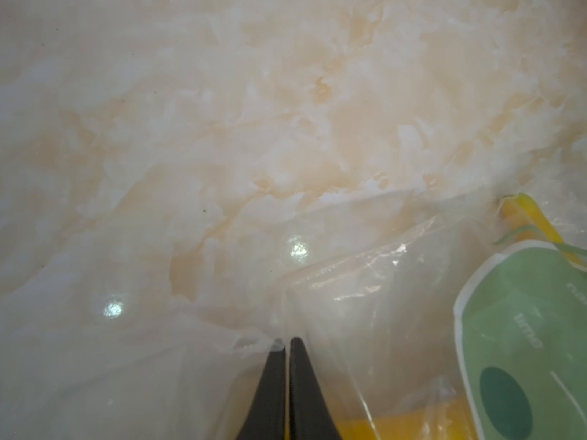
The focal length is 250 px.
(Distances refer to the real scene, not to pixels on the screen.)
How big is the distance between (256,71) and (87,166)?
0.093 m

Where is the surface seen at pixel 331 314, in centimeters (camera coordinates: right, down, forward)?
(1.8, 4.2, 11.8)

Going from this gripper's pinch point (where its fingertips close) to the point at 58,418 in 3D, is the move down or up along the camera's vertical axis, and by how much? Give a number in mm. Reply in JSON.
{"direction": "down", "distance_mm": 24}

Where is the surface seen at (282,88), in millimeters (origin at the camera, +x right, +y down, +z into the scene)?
(-6, -67, 133)

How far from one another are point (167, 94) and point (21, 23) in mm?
78

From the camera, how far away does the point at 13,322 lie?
98 millimetres

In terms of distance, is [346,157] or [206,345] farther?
[346,157]

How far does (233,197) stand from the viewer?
0.119 m

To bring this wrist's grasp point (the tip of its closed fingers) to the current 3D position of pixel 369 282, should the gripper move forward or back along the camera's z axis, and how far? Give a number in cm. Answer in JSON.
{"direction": "forward", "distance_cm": 2.6}

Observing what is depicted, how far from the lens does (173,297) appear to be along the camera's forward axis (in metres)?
0.108

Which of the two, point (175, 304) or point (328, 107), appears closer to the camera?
point (175, 304)

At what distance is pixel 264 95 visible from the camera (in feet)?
0.428

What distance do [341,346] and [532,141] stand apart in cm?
16.2

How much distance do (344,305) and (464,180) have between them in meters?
0.095

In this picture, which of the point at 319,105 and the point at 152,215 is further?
the point at 319,105

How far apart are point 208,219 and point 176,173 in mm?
26

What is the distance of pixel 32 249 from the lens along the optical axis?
10.3cm

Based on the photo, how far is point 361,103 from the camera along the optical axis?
138mm

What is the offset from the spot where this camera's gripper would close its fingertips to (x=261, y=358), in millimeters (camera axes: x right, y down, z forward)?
(-12, 9, 13)

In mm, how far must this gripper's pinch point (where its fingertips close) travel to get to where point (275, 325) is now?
18

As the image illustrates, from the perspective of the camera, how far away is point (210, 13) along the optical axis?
13.4 cm

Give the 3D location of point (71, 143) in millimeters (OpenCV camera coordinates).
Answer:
(-103, -33, 112)

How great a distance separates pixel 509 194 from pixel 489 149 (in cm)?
2.7

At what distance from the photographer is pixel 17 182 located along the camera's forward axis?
106 millimetres

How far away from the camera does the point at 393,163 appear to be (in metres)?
0.135
